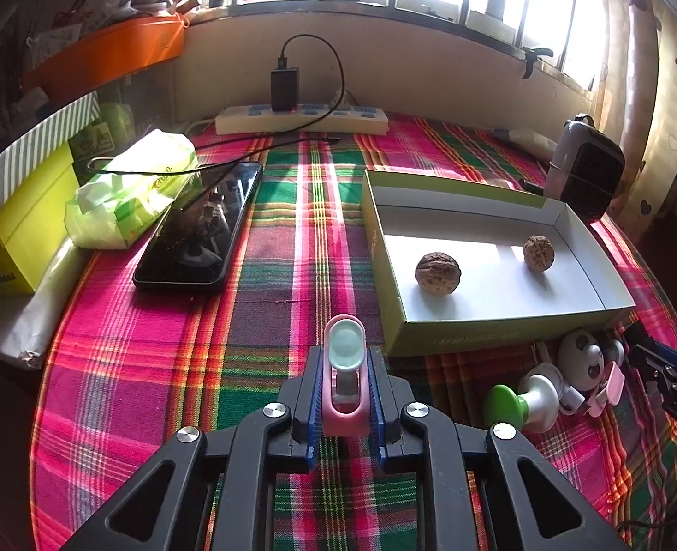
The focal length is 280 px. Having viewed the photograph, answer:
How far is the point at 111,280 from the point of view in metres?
0.171

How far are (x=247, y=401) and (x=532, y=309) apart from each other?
20.5 cm

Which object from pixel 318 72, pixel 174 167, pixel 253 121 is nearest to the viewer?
pixel 174 167

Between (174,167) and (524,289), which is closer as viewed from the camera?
(524,289)

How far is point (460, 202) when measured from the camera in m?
0.243

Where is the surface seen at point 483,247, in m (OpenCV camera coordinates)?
(0.123, -0.025, 0.220)

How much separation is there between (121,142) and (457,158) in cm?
48.0

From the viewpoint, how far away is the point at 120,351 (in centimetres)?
13.6

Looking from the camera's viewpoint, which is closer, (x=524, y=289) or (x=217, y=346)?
(x=217, y=346)

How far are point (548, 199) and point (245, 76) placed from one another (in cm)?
50.1

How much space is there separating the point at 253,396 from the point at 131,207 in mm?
175

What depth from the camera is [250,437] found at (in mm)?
64

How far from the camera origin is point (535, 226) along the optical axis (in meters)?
0.255

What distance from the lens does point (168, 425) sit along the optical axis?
4.46 inches

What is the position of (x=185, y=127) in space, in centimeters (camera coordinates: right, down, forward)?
(-26.5, -25.6, 39.1)

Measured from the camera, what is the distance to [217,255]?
0.181m

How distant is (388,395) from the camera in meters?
0.084

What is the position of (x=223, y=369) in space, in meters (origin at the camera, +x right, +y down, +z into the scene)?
(-0.062, 0.051, 0.139)

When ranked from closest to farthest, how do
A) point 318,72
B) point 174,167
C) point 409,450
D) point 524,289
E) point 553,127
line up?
point 409,450 < point 524,289 < point 174,167 < point 318,72 < point 553,127

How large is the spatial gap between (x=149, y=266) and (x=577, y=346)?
0.304 metres

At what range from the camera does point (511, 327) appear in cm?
13.6

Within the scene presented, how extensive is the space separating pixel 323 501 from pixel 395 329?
0.300 feet
